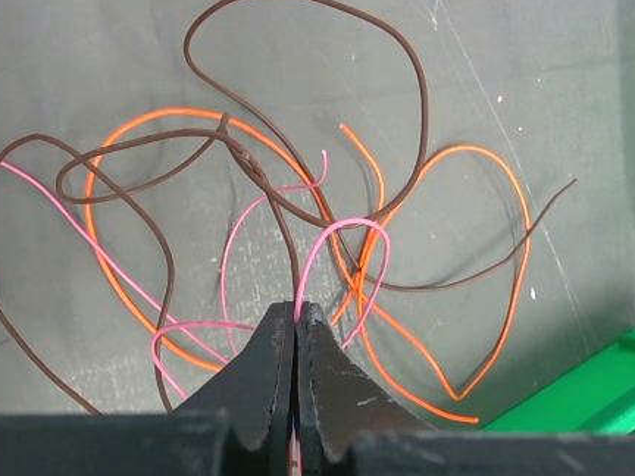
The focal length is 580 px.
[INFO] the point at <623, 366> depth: 32.1 centimetres
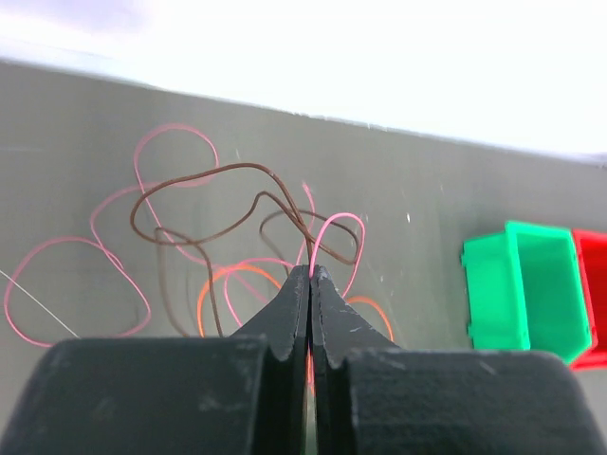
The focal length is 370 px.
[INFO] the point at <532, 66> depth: 43.4 centimetres
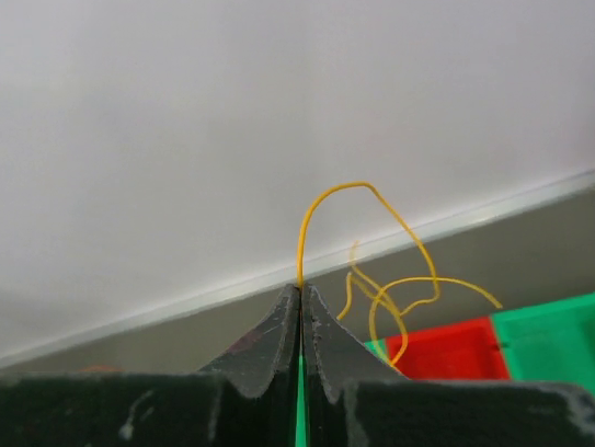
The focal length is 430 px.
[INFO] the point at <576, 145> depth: 54.4 centimetres
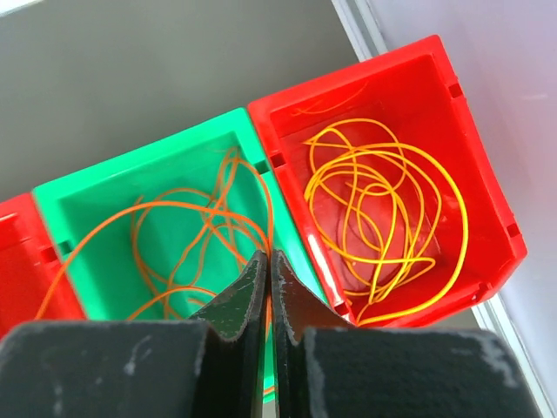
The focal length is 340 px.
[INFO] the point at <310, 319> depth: 7.8 centimetres
